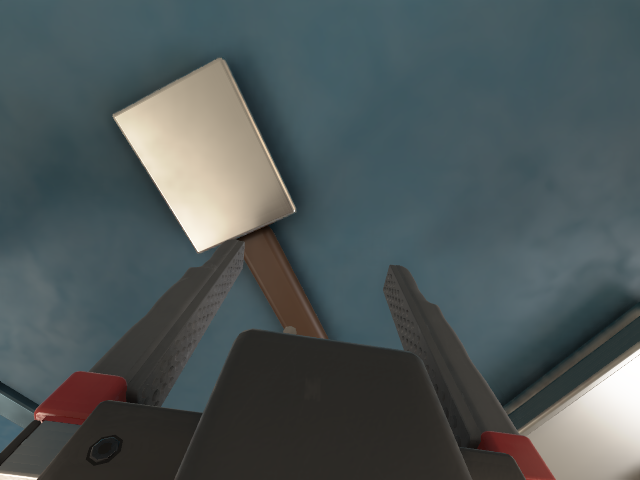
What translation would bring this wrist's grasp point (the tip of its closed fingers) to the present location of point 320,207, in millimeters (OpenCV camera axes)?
(3, -36, 23)

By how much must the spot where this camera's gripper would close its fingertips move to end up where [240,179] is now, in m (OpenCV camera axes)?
(-0.043, -0.049, 0.002)

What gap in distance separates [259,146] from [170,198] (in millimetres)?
61

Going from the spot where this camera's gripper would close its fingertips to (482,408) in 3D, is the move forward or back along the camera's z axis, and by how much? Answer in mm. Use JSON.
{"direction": "back", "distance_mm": 87}

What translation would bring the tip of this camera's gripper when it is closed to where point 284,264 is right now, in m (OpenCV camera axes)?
(-0.021, 0.001, 0.027)

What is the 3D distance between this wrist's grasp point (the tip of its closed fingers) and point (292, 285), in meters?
0.038

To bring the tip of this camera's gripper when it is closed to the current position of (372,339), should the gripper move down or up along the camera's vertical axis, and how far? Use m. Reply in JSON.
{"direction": "down", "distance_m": 0.061}

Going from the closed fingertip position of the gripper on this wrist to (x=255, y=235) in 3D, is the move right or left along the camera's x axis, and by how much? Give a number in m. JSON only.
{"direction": "left", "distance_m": 0.038}

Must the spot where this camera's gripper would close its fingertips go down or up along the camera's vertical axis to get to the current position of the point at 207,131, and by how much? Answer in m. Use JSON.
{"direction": "up", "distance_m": 0.073}

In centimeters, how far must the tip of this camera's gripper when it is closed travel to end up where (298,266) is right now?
4.0

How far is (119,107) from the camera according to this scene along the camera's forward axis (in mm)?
172

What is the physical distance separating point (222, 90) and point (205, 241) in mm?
86

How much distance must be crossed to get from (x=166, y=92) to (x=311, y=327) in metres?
0.166

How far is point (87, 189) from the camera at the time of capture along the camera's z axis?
189 mm

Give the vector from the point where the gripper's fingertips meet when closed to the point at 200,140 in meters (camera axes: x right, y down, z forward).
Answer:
(-0.063, -0.069, -0.005)

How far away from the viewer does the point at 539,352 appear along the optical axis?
229 mm

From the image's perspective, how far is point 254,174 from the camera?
0.169m

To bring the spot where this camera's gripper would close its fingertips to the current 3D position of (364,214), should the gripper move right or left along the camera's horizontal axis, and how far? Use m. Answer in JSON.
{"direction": "right", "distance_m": 0.031}

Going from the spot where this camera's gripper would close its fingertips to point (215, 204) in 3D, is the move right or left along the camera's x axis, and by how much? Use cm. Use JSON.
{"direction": "left", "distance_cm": 5.9}

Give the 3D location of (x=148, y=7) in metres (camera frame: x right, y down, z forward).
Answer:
(-0.090, -0.122, 0.156)
